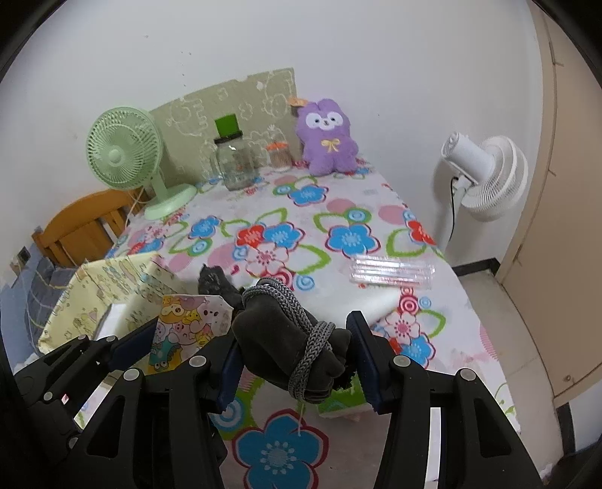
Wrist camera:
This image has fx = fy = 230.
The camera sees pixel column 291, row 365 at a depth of 8 centimetres.
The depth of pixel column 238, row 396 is 19 centimetres.
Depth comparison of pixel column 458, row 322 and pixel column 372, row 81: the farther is pixel column 372, row 81.
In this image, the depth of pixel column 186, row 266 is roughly 36 centimetres.
